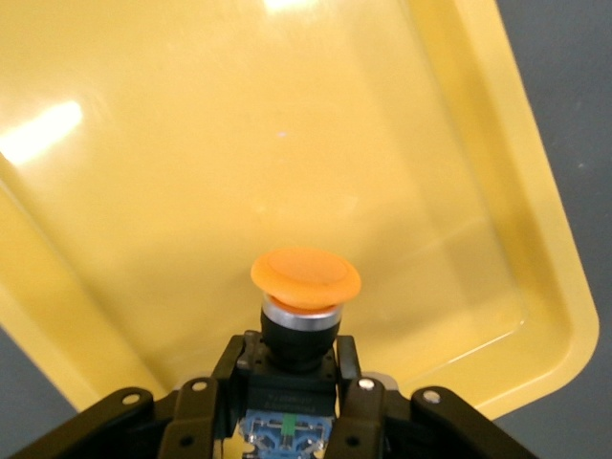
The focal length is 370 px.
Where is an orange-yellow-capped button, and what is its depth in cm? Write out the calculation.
Pixel: (307, 277)
Endpoints: (252, 267), (359, 289)
Span in pixels = √((359 − 252)² + (289 − 267)²) = 109 px
Physical span ≈ 4.1 cm
Depth = focal length × physical span ÷ span in pixels = 370 × 4.1 ÷ 109 = 13.9 cm
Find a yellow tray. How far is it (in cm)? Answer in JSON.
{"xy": [187, 138], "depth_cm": 18.6}
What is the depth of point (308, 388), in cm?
13.0
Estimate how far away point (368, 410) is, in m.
0.103
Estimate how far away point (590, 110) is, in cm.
19.7
